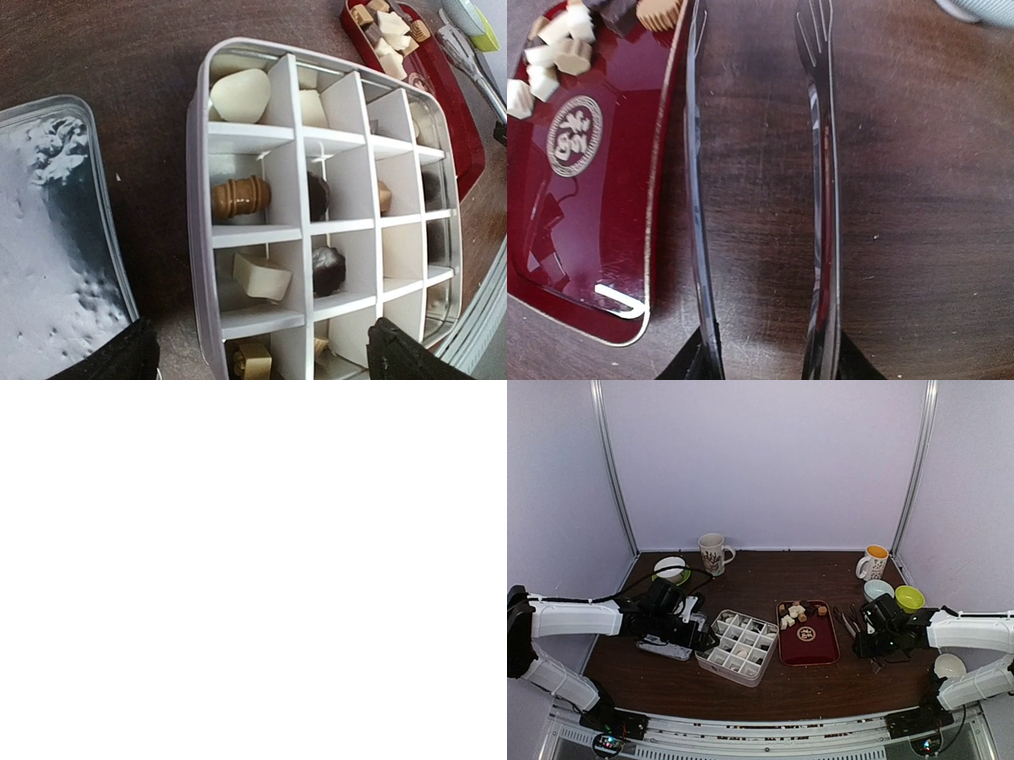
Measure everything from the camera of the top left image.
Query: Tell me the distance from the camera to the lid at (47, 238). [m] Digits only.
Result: 0.115
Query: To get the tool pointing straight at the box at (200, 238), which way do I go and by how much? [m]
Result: 0.024 left, then 0.031 up
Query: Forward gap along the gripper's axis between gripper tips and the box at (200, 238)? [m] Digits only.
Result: 0.022
